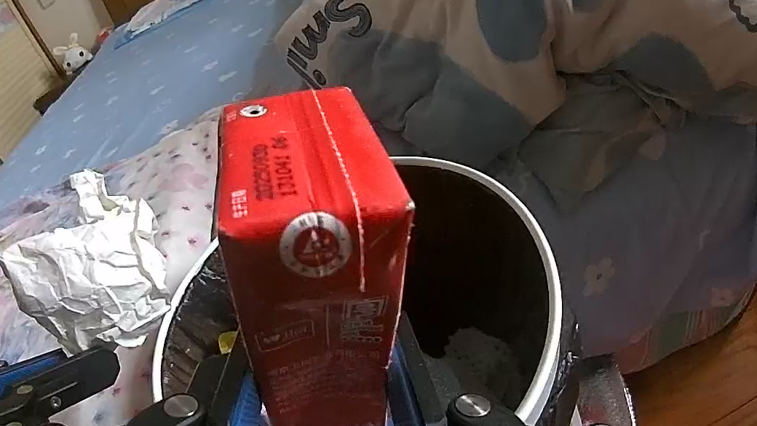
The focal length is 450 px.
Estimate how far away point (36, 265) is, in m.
0.149
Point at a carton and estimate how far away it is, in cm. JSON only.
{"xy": [313, 200], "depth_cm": 7.2}
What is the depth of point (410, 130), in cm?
38.9
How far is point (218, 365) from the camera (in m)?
0.095
